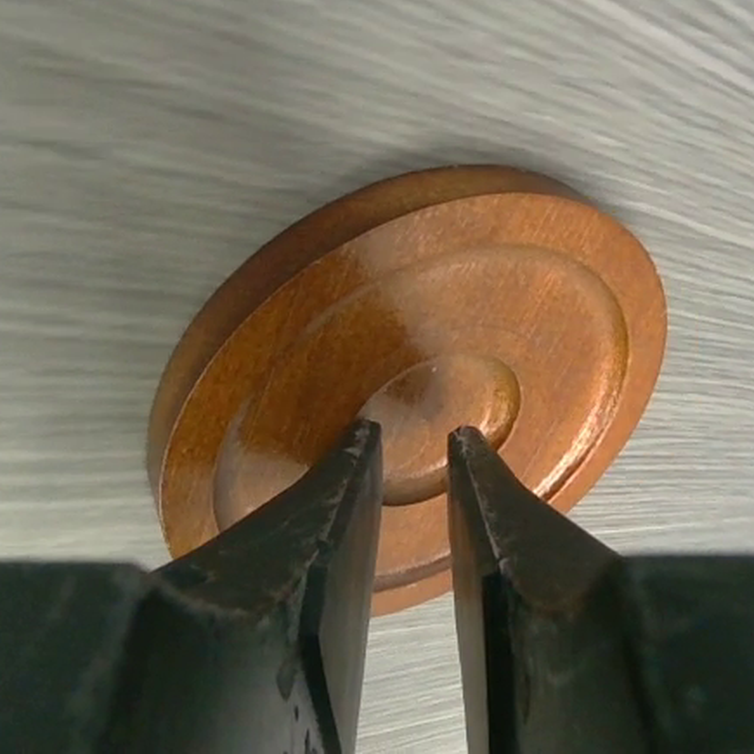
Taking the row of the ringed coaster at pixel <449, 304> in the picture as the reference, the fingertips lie below it.
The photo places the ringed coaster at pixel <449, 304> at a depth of 133 mm.
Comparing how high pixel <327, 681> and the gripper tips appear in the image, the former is lower.
